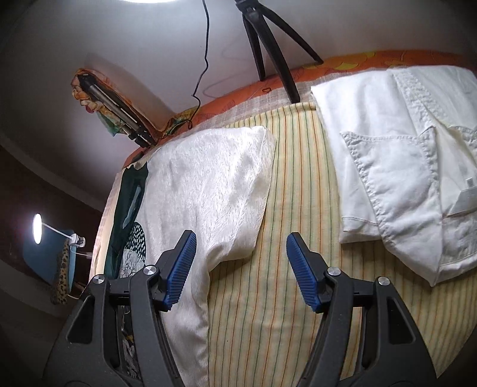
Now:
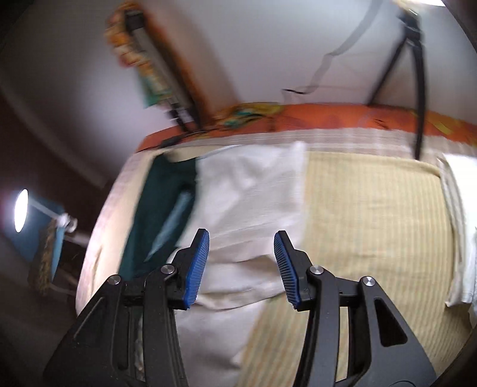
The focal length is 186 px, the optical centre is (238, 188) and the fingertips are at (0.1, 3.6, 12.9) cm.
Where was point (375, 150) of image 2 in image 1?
[252, 114]
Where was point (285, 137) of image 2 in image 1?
[195, 130]
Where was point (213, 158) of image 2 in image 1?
[153, 159]
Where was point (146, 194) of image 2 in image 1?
[121, 198]
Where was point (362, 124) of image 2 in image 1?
[250, 97]
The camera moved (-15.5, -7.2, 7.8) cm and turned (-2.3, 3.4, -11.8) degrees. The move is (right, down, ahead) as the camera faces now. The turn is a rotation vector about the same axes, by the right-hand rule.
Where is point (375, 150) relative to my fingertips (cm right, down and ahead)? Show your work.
Match in image 1: (252, 114)
Lens distortion: too large to triangulate
Depth ~ 19.8 cm
Right of the camera ~ 18.8 cm
Down from the camera ~ -5.2 cm
Offset = (right, down, depth) - fingertips = (18.8, -5.2, 19.8) - (0.1, 3.6, 12.9) = (18.7, -8.8, 6.9) cm
Between the fingers? no
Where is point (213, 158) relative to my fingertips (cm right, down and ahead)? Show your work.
Match in image 1: (153, 159)
Lens distortion: too large to triangulate
Depth ~ 29.5 cm
Right of the camera ~ -3.9 cm
Down from the camera ~ -4.9 cm
Offset = (right, down, depth) - fingertips = (-3.9, -4.9, 29.5) - (0.1, 3.6, 12.9) = (-4.0, -8.5, 16.6) cm
Between the fingers? no
